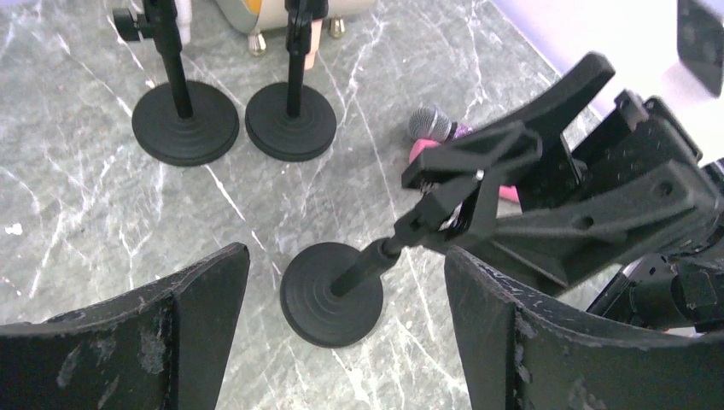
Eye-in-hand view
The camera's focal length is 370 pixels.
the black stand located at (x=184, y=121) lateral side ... Left
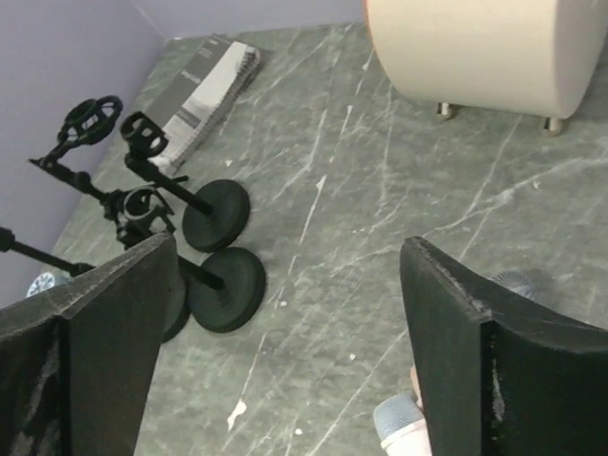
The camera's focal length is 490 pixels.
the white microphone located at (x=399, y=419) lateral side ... Right
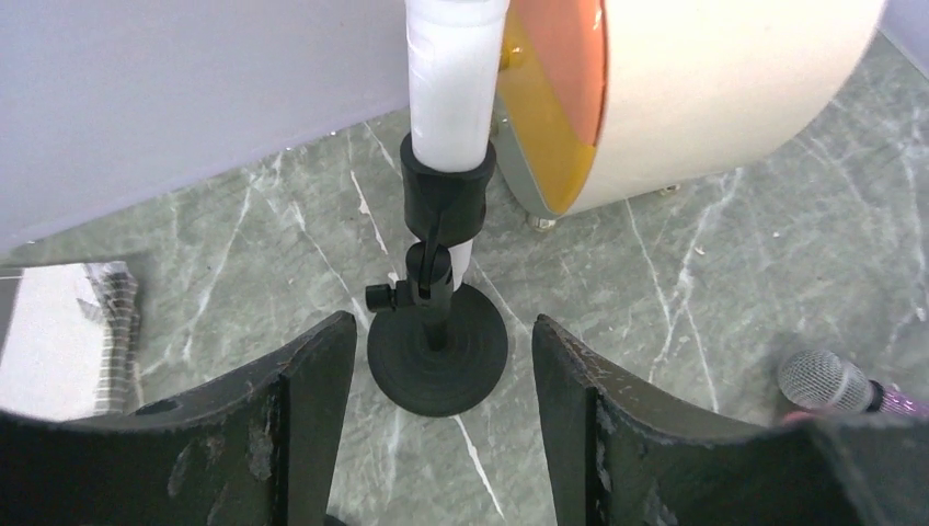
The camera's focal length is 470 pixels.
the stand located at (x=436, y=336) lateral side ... Left
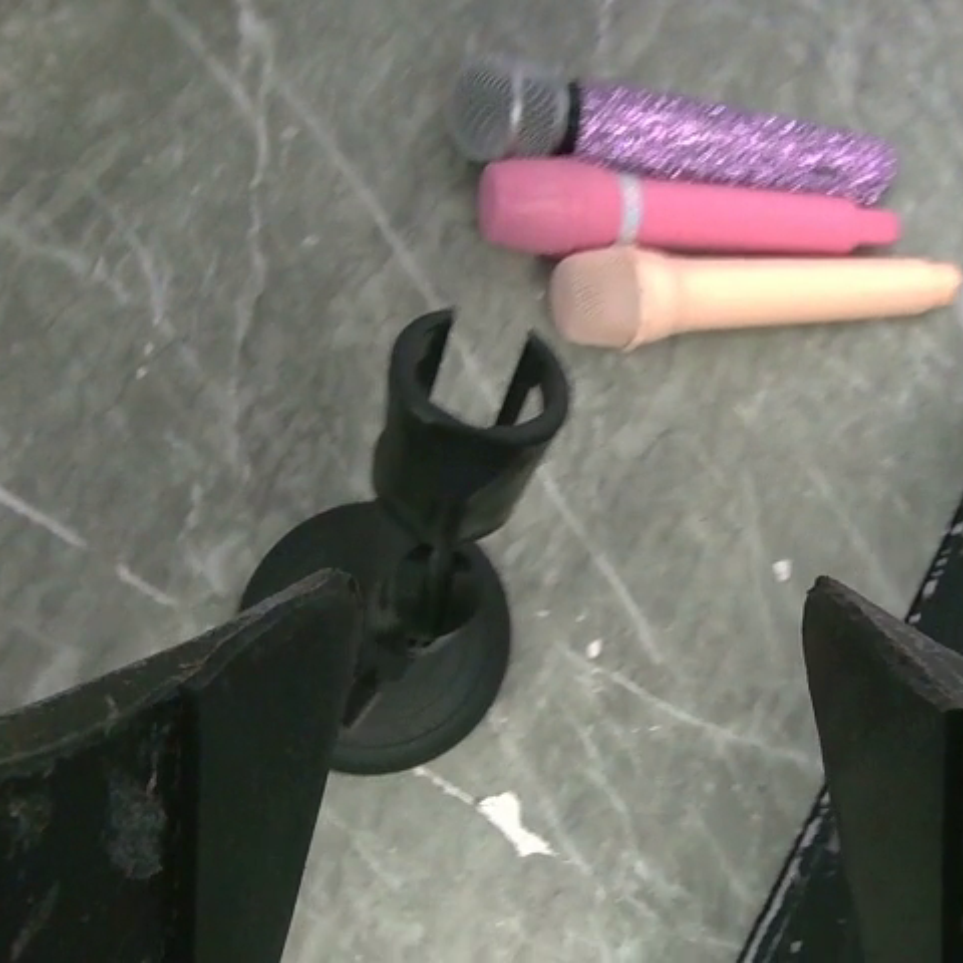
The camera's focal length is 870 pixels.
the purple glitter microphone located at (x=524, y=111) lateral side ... Left
